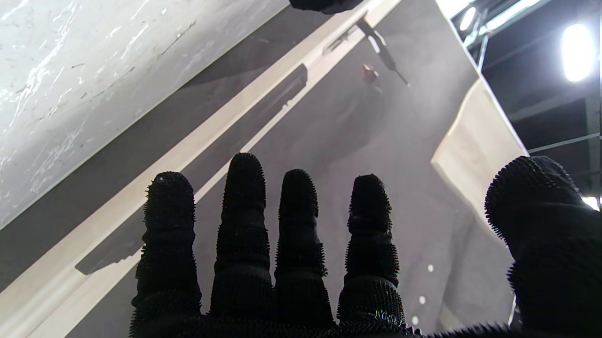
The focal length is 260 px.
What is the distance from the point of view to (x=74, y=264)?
36.5cm

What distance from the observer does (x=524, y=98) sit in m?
2.827

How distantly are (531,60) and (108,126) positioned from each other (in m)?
3.854

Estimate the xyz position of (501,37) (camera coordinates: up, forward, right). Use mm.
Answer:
(1553, 2923, 2357)

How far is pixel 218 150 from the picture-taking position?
512mm

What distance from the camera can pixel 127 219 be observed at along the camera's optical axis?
410 mm

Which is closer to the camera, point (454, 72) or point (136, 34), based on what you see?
point (136, 34)

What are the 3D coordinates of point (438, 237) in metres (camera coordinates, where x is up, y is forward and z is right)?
(-0.196, 0.767, 0.424)

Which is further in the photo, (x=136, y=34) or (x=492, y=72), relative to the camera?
(x=492, y=72)

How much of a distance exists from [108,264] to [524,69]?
3.904 m

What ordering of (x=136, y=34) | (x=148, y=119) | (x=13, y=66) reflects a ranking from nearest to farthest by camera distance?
(x=13, y=66), (x=136, y=34), (x=148, y=119)

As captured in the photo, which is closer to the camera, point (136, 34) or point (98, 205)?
point (136, 34)

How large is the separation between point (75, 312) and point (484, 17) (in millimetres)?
4120

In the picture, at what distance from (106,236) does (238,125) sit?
0.300 meters

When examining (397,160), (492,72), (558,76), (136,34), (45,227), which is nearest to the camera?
(136,34)

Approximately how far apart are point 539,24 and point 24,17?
3.978 metres

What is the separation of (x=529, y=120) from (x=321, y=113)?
3.342 m

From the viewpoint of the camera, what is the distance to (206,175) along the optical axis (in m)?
0.491

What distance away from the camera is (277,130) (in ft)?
1.915

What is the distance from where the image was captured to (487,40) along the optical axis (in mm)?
3023

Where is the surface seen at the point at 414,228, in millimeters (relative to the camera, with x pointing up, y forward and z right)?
(-161, 729, 332)

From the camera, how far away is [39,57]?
0.206m

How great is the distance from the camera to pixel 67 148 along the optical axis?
338mm
